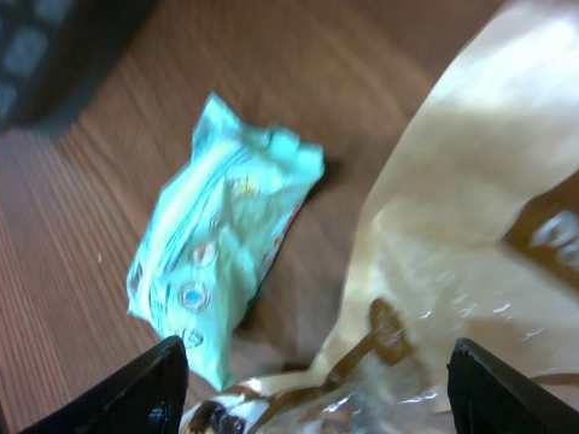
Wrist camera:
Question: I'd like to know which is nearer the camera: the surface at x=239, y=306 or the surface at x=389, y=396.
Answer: The surface at x=389, y=396.

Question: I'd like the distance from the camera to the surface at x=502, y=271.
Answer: 143 mm.

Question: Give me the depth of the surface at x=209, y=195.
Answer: 155 mm.

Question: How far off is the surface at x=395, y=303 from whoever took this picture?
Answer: 154 mm.

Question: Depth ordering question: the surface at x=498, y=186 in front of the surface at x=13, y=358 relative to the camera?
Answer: Yes.

